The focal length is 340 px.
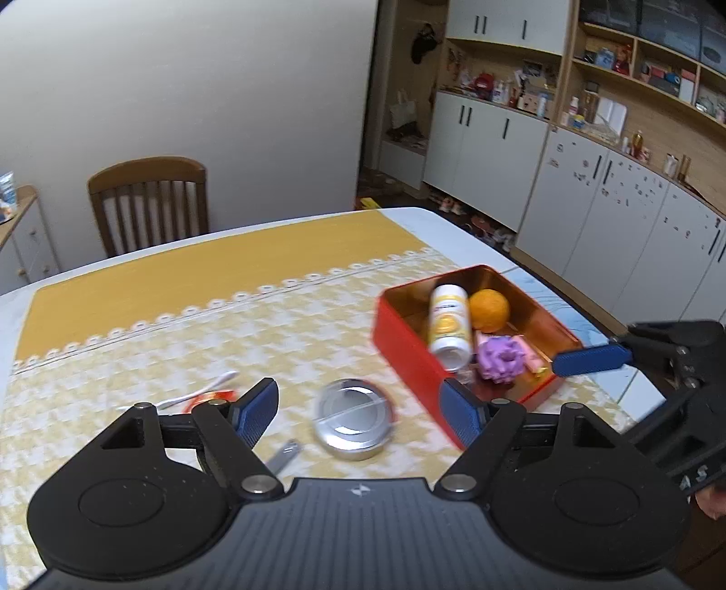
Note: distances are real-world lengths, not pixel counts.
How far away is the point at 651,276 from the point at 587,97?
1.191 meters

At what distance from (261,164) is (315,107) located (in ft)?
0.985

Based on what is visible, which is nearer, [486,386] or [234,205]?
[486,386]

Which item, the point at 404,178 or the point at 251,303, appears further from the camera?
the point at 404,178

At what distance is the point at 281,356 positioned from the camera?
0.357 meters

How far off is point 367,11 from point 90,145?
1108 millimetres

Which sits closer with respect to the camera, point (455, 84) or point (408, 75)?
point (455, 84)

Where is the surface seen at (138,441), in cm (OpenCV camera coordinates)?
(-6.2, 3.9, 7.5)

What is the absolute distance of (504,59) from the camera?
1918 millimetres

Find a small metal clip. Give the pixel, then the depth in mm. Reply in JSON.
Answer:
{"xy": [283, 454], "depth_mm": 263}

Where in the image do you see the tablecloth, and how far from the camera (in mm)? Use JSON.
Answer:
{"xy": [181, 326], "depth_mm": 369}

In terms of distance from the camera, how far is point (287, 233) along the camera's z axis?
0.565m

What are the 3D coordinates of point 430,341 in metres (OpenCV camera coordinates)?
(0.074, 0.040, 0.349)

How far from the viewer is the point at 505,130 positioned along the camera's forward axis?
1886 mm

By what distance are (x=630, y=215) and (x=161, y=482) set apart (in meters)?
2.072

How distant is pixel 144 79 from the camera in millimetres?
728

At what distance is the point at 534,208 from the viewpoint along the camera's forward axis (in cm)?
190.9

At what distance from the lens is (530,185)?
6.170ft

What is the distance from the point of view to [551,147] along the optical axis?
166.4 cm
